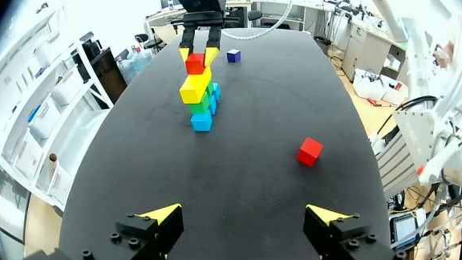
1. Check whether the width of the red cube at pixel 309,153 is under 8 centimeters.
Yes.
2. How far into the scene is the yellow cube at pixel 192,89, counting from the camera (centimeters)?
25.6 centimeters.
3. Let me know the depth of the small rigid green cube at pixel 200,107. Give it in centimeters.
29.0 centimeters.
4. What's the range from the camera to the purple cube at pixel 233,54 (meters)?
0.451 meters.
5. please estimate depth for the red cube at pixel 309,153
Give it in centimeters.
24.8 centimeters.
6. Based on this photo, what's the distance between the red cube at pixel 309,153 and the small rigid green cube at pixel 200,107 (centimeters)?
20.1 centimeters.
